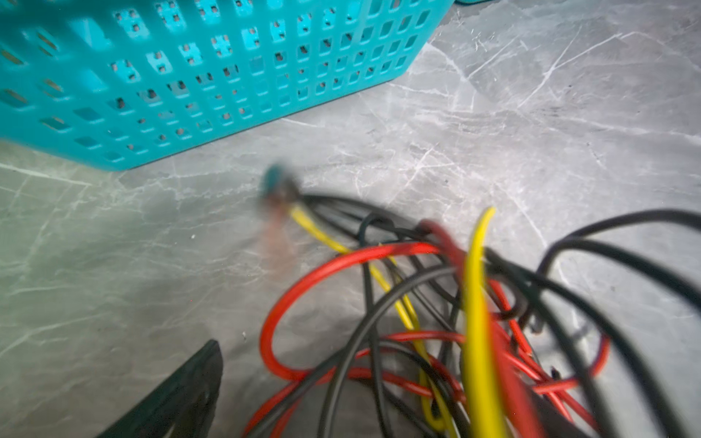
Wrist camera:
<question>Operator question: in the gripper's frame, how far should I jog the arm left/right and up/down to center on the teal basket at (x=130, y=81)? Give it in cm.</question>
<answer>left: 7.3 centimeters / up: 8.9 centimeters</answer>
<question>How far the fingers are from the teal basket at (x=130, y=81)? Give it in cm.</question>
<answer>12.0 centimeters</answer>
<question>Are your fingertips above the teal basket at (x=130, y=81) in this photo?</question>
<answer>no</answer>
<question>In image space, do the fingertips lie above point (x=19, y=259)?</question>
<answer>no</answer>
